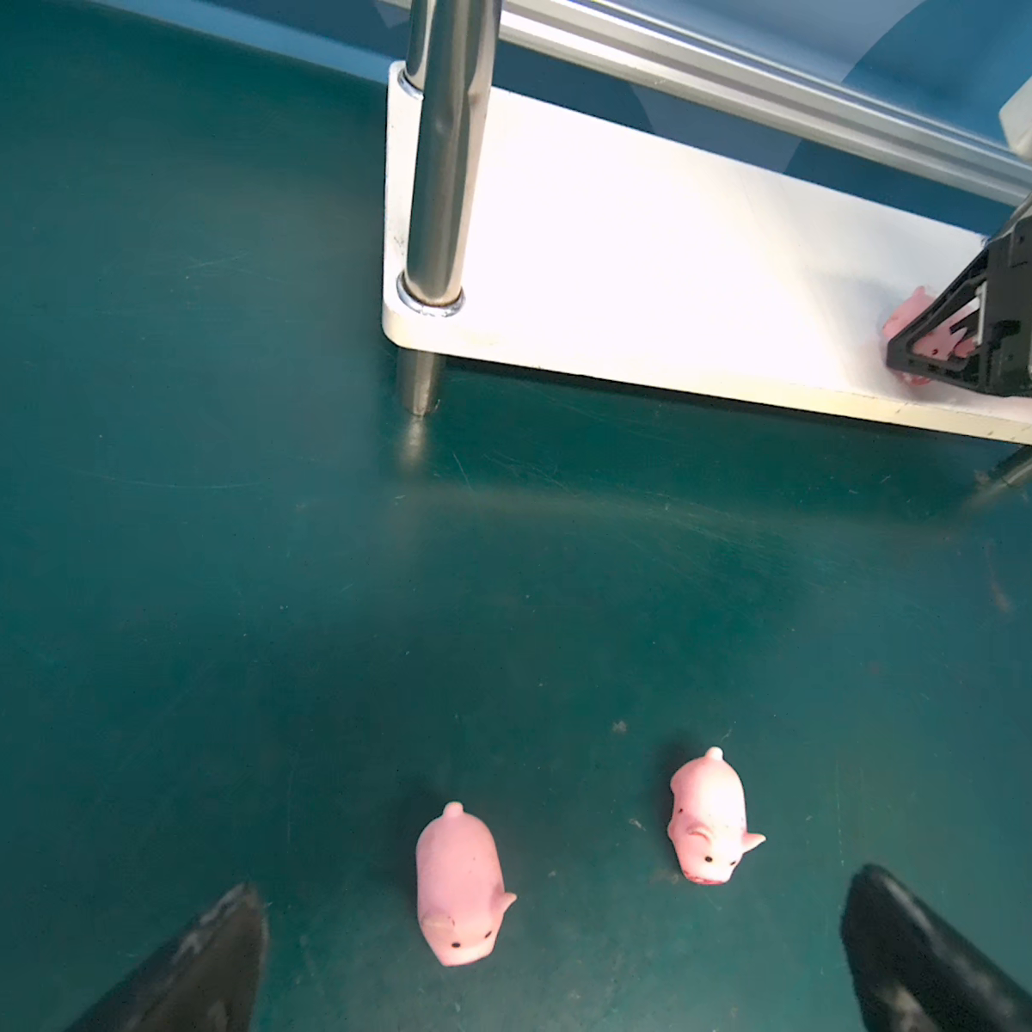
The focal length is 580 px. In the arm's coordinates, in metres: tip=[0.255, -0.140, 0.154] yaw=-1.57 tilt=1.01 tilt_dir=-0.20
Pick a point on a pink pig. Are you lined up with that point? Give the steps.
Pink pig: pixel (468, 900)
Spot straight below the gripper: (434, 908)
Offset right in the image ≈ 0.011 m
Offset up in the image ≈ 0.002 m
Image right, in the arm's axes = (cos(yaw), sin(yaw)) = (cos(-1.57), sin(-1.57)) = (0.001, -1.000)
Image up, in the arm's axes = (-sin(yaw), cos(yaw)) = (1.000, 0.001)
Move = offset right * image right + offset up * image up = 0.011 * (0.001, -1.000) + 0.002 * (1.000, 0.001) = (0.002, -0.011) m
Goal = tip + move = (0.255, -0.140) + (0.002, -0.011) = (0.257, -0.151) m
Length of the move = sqrt(0.002^2 + (-0.011)^2) = 0.011 m
Lined up (within 0.02 m)? 0.011 < 0.02, so yes
